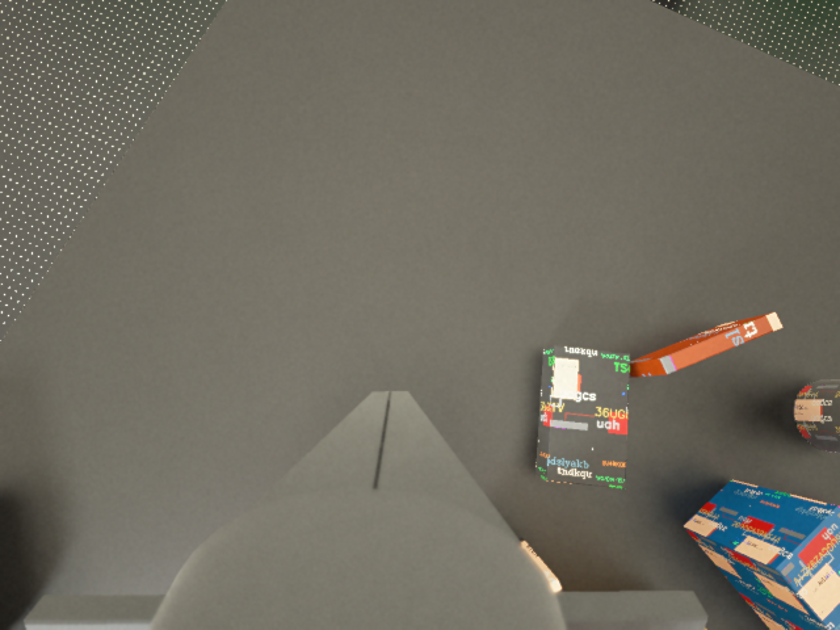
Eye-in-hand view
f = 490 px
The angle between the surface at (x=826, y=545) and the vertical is 90°.
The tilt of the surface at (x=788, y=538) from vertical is 0°.
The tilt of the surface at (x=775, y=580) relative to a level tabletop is 90°.
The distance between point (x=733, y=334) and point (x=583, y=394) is 4.1in.
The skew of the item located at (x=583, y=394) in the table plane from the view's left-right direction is 84°.
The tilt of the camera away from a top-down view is 10°.
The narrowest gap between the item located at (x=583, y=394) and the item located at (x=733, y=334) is 0.3in.
